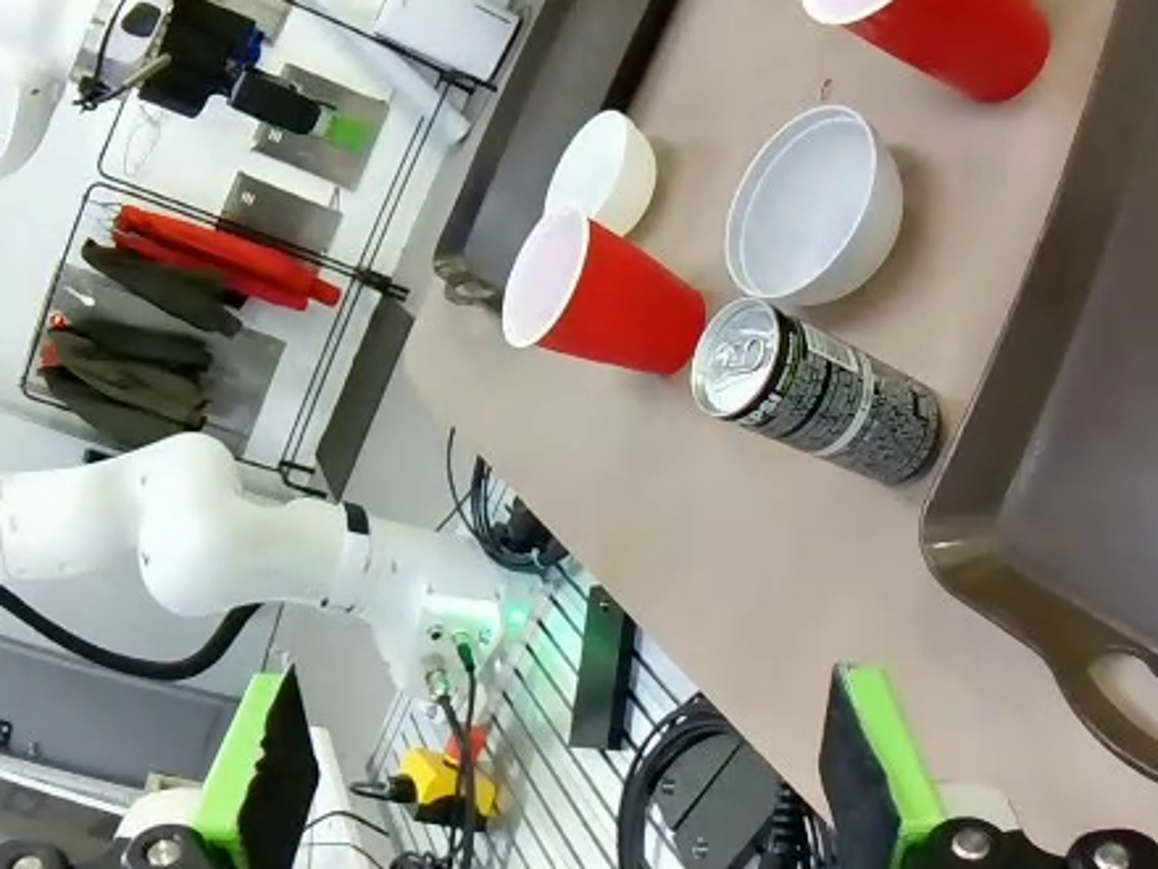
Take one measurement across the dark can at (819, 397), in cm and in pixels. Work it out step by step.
Physical span ≈ 4.9 cm
Opposite edges: (798, 449), (842, 342)
Span in the image = √((842 − 798)² + (449 − 342)²) = 116 px
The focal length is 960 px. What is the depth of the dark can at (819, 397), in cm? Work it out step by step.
Distance from the camera = focal length × physical span / span in the image = 960 × 4.9 / 116 = 40.6 cm
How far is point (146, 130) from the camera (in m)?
3.928
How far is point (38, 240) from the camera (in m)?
3.958
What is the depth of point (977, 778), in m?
0.343
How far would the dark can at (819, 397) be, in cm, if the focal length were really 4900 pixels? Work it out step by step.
Distance from the camera = focal length × physical span / span in the image = 4900 × 4.9 / 116 = 207.0 cm
